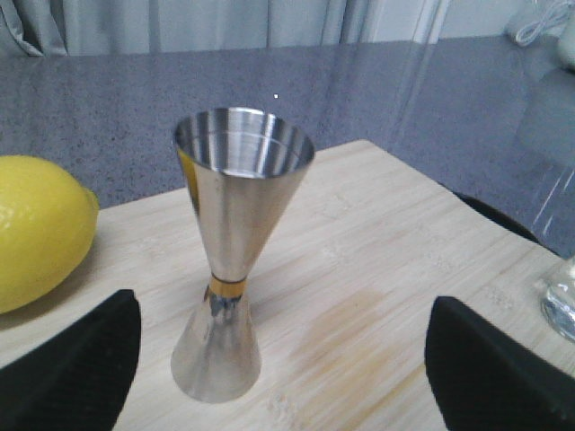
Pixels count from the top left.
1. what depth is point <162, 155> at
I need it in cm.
38.5
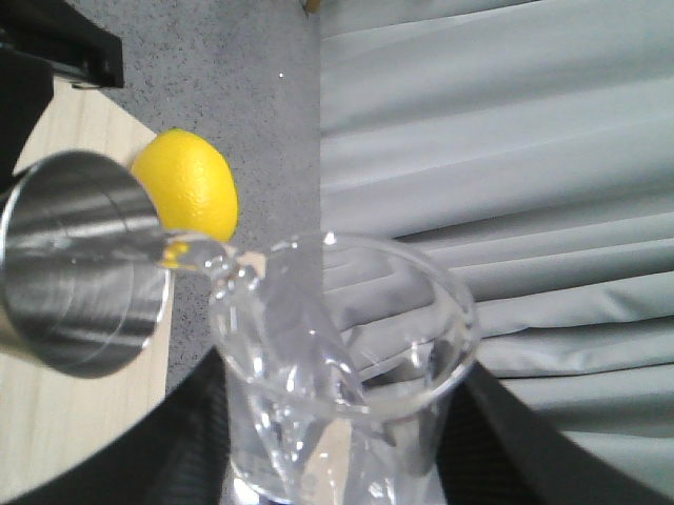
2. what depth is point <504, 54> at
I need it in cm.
72.4
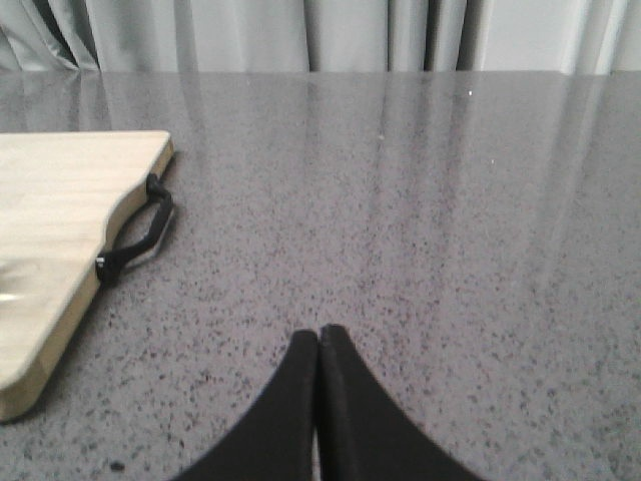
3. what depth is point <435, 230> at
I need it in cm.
30.4
